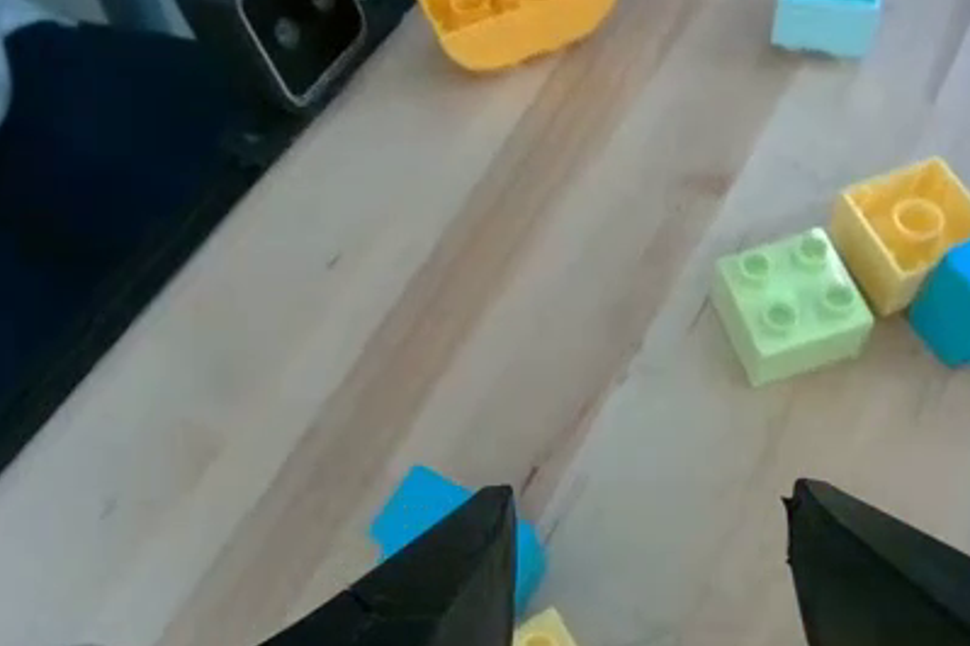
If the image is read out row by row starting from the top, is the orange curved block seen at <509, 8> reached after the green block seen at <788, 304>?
No
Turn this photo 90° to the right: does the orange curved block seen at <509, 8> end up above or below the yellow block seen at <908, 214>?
Above
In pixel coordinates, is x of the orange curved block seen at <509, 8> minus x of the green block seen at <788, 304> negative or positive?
Negative
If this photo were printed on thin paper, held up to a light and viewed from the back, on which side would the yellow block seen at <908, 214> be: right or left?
Left
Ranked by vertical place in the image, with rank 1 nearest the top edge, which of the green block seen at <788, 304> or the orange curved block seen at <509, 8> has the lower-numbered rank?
The orange curved block
